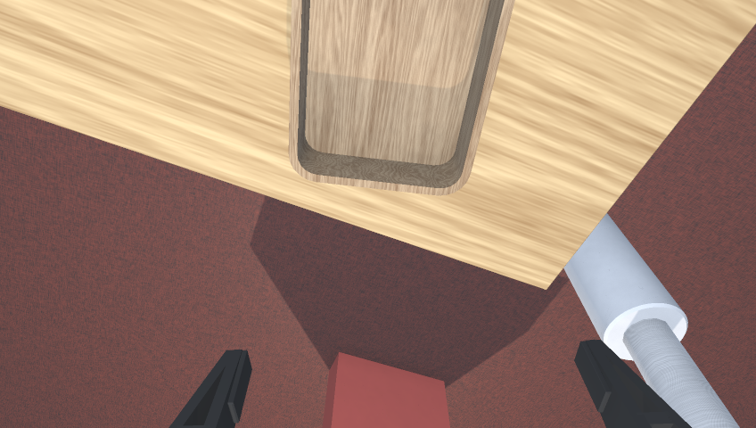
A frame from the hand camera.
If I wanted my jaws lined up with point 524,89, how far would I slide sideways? 4.7 inches right
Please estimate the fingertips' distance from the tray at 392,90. 11.8 inches
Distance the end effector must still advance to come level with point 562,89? 11.7 inches
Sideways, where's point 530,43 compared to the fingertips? 4.7 inches right
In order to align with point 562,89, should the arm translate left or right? right
